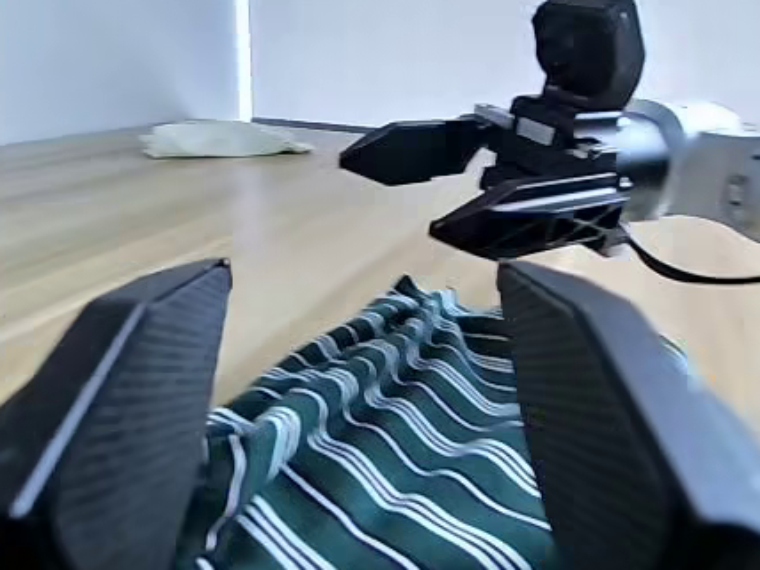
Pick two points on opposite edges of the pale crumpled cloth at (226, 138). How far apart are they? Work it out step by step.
Physical size ≈ 20.8 cm
Endpoints: (141, 141), (291, 136)
Apparent size = √((291 − 141)² + (141 − 136)²) = 150 px
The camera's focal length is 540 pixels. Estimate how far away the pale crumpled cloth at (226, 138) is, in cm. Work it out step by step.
Distance = focal length × physical size ÷ apparent size = 540 × 20.8 ÷ 150 = 74.9 cm
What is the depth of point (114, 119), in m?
0.855
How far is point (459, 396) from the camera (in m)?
0.244
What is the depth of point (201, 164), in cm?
69.7
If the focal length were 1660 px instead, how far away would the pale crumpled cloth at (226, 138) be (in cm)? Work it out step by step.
Distance = focal length × physical size ÷ apparent size = 1660 × 20.8 ÷ 150 = 230.2 cm
